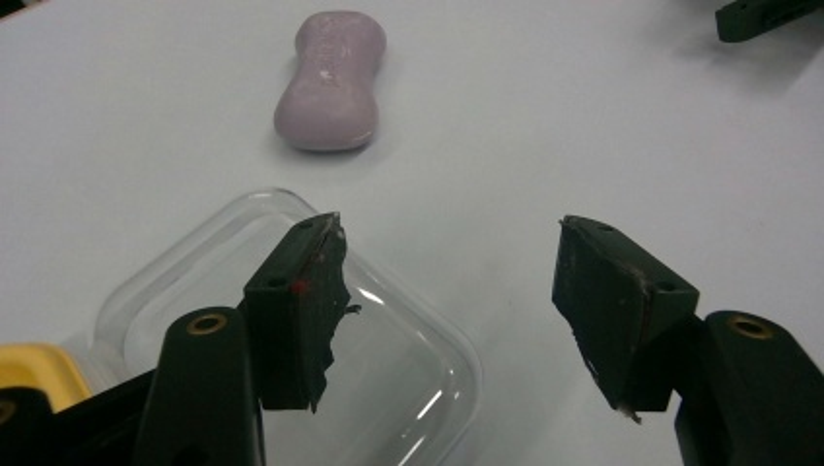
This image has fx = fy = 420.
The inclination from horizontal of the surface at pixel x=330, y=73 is 6°.
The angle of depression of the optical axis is 59°.
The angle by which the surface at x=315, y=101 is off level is 19°.
